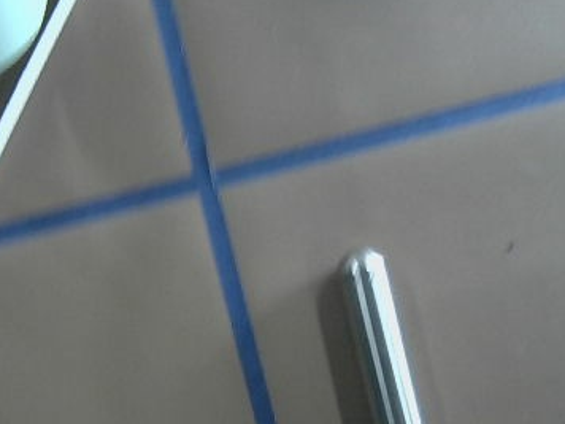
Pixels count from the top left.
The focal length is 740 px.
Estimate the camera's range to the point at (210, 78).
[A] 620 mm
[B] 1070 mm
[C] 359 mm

C

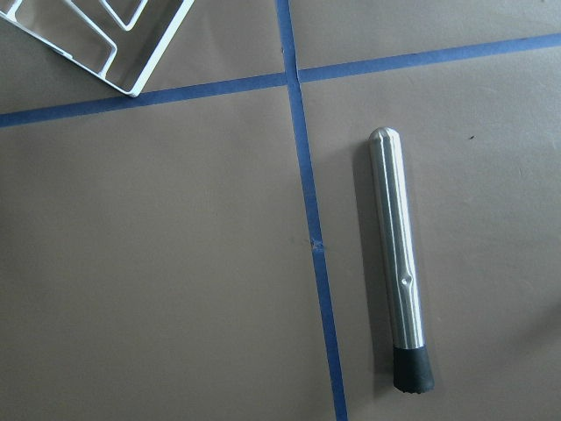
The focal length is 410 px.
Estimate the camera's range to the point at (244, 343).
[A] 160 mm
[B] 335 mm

B

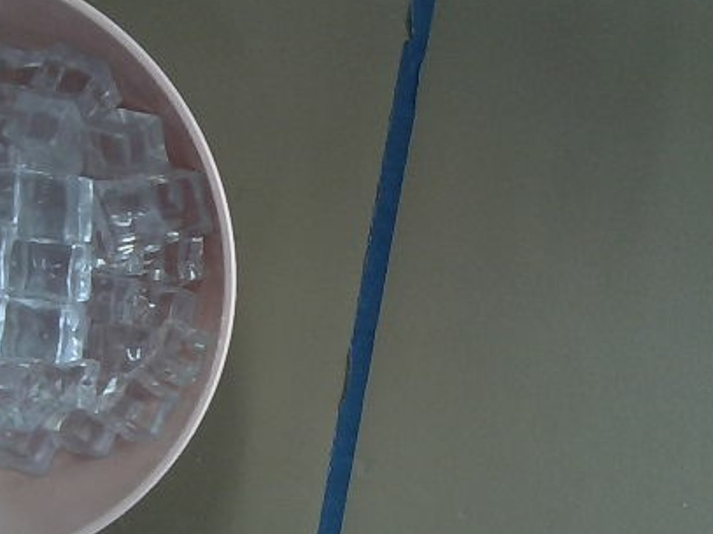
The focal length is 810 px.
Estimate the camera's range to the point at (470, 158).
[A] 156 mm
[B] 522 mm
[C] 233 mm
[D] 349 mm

D

